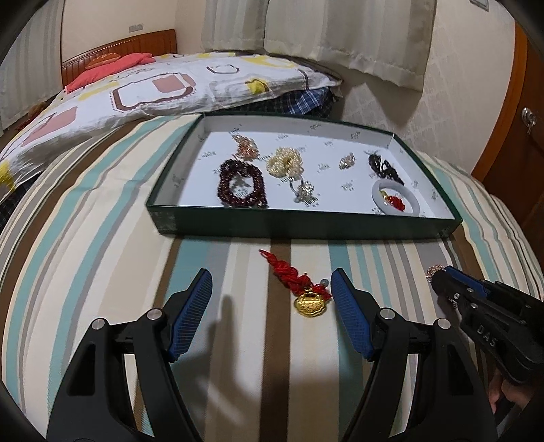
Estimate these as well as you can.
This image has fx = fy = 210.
Comparing the surface at [171, 301] and the surface at [232, 236], the smaller distance from the camera belongs to the surface at [171, 301].
Comparing the surface at [350, 164] and the surface at [355, 201], the smaller distance from the camera belongs to the surface at [355, 201].
Comparing the surface at [266, 165] and the surface at [218, 350], the smaller distance from the camera belongs to the surface at [218, 350].
In the real scene, the surface at [218, 350] and the surface at [154, 298] are separated by 59 millimetres, point to point.
The actual distance between the surface at [232, 236] and the surface at [266, 165] is close to 111 millimetres.
